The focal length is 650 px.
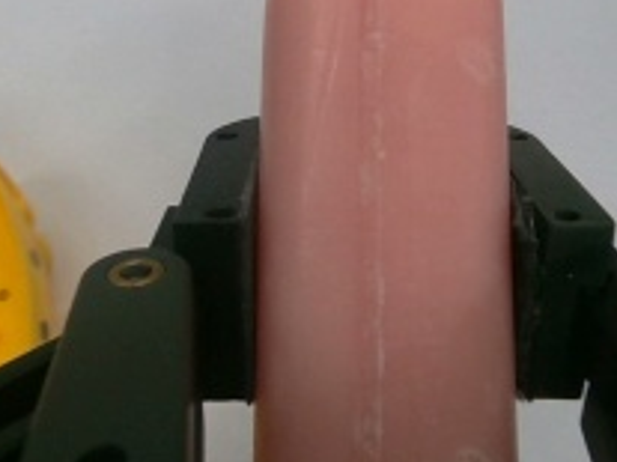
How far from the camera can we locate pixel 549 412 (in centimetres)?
21.9

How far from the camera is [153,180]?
24.4cm

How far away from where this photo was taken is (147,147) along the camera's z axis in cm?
24.9

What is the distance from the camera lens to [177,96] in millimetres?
256

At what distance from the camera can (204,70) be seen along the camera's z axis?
0.854 feet

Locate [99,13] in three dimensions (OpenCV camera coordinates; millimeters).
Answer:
(-88, -92, 268)

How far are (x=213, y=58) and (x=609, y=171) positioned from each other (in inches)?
6.47

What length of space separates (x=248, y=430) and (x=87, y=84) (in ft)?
0.481

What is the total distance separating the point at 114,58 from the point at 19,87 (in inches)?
1.52

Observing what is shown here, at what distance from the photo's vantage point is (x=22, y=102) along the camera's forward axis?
25.3 centimetres

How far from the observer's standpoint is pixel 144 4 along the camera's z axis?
270mm

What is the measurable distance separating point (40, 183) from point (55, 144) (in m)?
0.016

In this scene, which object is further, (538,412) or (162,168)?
(162,168)

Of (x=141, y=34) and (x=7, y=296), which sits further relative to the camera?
(x=141, y=34)

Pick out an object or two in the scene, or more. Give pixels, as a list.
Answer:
- pink sausage-shaped toy [380, 233]

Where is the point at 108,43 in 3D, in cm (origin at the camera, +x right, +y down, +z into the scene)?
(-8.2, -7.7, 26.4)

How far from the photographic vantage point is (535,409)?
21.9 cm
